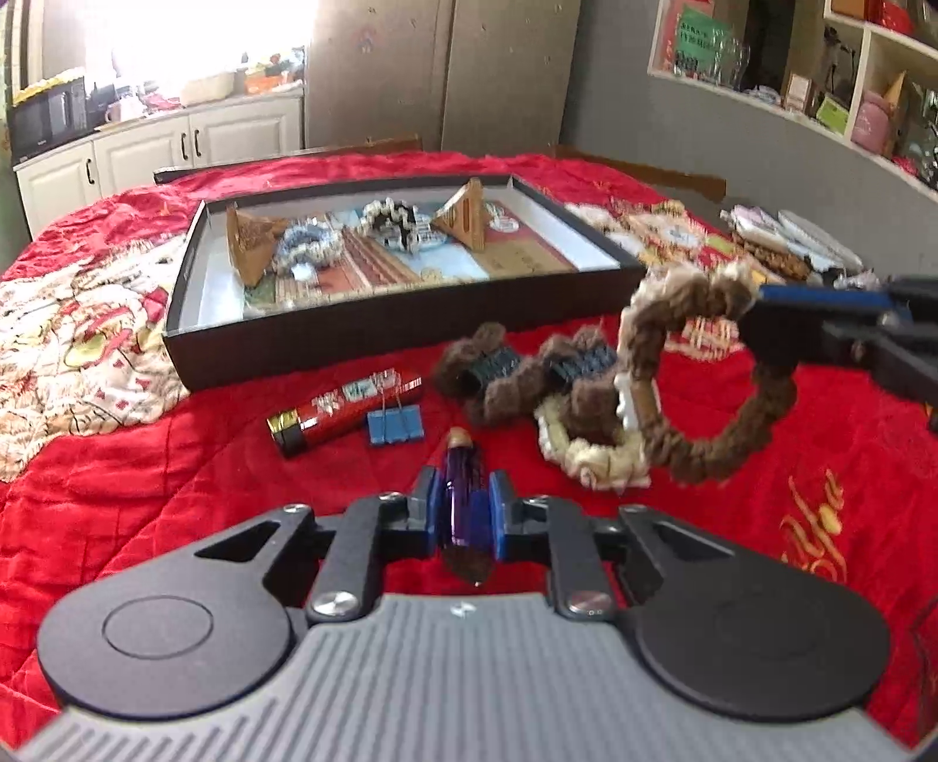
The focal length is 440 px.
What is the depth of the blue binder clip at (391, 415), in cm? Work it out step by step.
True span ≈ 2.6 cm
Endpoints: (367, 420), (420, 411)
Span in the image = √((420 − 367)² + (420 − 411)²) = 54 px
Depth = focal length × true span / span in the image = 440 × 2.6 / 54 = 21.2 cm
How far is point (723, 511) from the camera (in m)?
0.18
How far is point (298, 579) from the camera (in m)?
0.07
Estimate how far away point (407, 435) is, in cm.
20.4
